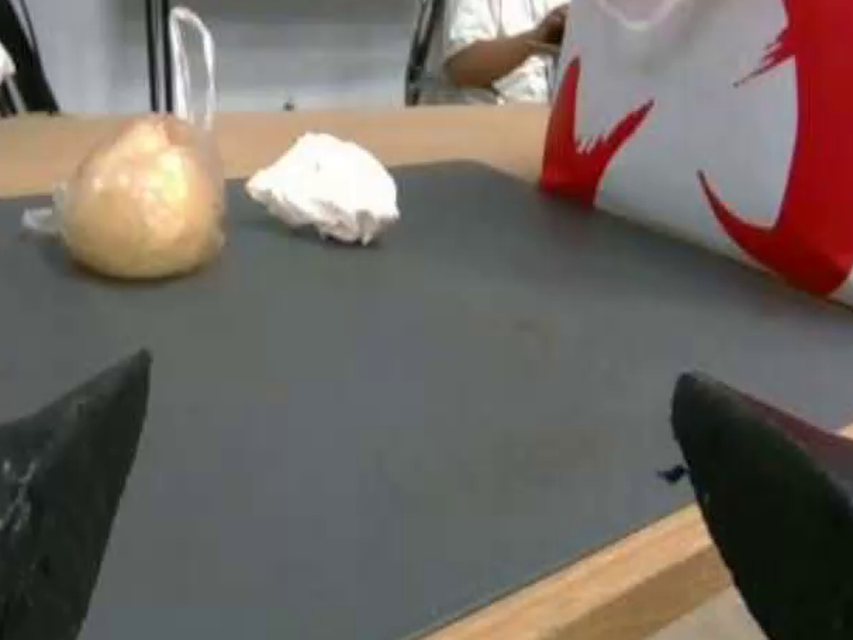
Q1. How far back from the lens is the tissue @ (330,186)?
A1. Approx. 0.428 m.

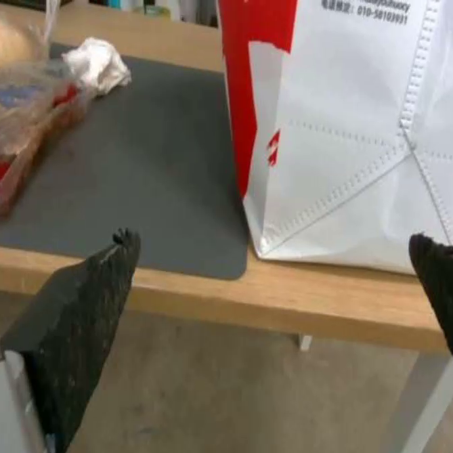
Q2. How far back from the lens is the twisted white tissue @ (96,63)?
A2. Approx. 0.447 m.

